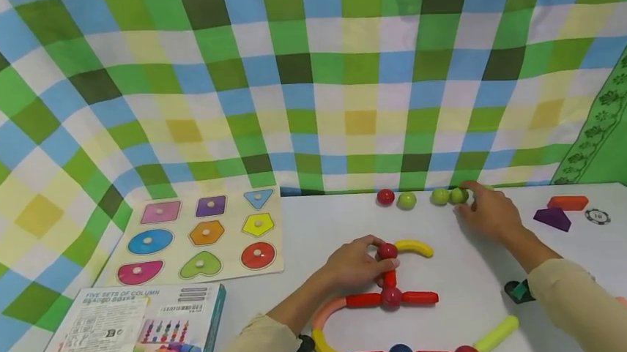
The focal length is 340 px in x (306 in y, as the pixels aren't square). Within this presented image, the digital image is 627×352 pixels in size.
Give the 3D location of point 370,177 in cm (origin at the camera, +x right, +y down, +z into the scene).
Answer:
(11.4, 0.3, 68.1)

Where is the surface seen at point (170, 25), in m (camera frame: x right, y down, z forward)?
(-0.191, -0.225, 0.475)

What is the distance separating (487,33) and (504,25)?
0.079 feet

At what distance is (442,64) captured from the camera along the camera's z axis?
19.23 inches

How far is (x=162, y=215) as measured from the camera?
2.305 ft

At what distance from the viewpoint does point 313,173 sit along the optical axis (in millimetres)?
693

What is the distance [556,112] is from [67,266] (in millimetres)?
840

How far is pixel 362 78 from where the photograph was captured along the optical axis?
20.52 inches

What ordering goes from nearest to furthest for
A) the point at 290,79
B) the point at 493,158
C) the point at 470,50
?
the point at 470,50, the point at 290,79, the point at 493,158

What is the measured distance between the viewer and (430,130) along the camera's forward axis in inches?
22.90

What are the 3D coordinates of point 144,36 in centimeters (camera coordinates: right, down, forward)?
(-23.3, -21.4, 49.1)

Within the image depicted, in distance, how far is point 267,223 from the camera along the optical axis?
2.157 feet

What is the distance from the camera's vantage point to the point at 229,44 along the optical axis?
50.1 cm

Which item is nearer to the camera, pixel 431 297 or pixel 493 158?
pixel 431 297

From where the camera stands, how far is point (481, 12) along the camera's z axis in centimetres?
42.1

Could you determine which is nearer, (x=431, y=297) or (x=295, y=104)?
(x=431, y=297)

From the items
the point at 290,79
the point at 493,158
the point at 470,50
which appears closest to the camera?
the point at 470,50

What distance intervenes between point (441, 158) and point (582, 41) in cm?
28.4

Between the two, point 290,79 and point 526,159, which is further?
point 526,159

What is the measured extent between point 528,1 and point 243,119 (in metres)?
0.456

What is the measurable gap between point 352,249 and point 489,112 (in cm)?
33.1

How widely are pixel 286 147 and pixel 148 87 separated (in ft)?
0.812

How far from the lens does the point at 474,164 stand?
638 millimetres
